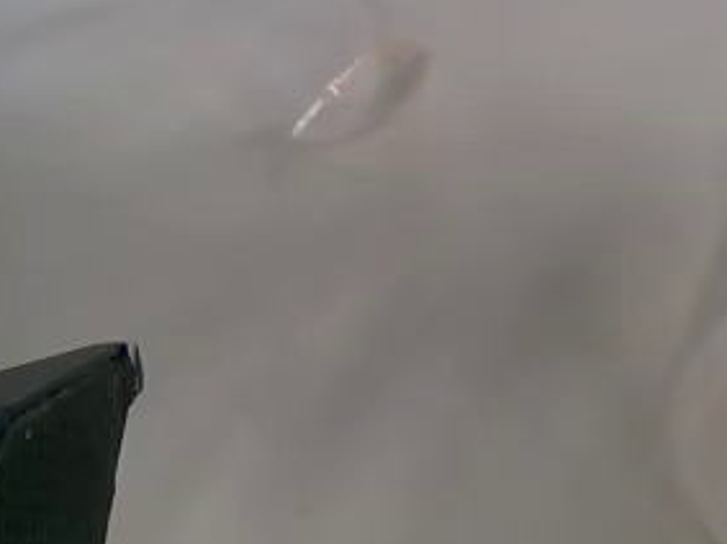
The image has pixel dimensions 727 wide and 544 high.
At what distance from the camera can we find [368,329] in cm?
27.4

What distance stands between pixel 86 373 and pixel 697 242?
0.24 meters

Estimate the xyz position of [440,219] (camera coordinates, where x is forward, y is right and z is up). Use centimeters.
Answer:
(31.1, 2.4, 1.6)

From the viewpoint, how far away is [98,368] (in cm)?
10.0

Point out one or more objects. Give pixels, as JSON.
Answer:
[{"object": "clear funnel", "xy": [314, 80]}]

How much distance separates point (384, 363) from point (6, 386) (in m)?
0.18

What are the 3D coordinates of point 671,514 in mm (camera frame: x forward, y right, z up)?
(225, 70, -55)

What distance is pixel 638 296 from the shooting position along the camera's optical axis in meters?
0.28

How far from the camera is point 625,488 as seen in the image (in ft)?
0.76

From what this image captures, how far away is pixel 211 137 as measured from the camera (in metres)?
0.35

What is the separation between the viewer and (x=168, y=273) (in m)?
0.30

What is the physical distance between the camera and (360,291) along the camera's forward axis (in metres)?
0.29

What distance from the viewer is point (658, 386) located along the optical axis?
25.4 cm
